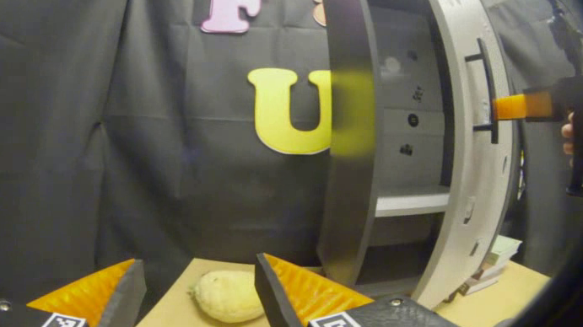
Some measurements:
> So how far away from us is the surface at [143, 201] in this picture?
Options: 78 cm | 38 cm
78 cm
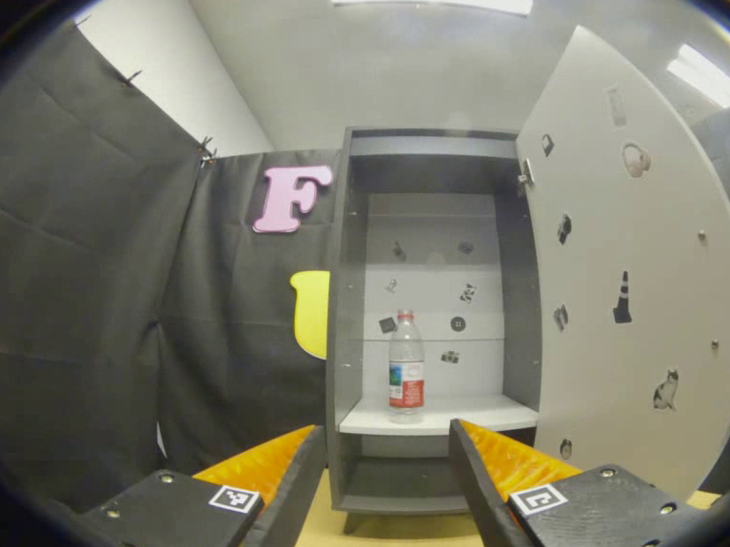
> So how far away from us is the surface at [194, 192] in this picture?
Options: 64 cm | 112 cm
112 cm
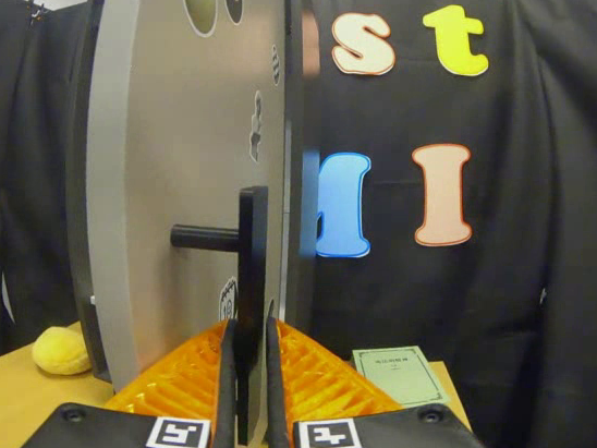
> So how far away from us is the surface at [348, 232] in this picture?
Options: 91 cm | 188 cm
91 cm
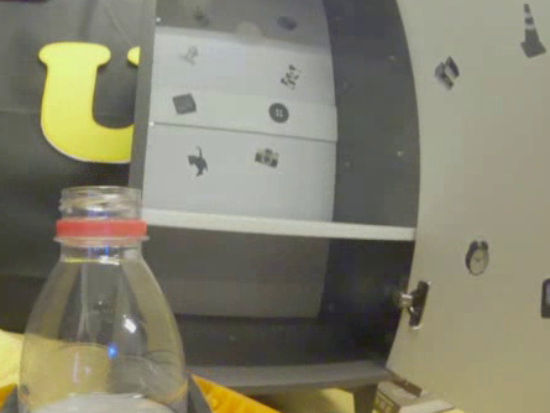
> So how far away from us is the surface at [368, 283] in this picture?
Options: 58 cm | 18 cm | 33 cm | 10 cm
58 cm
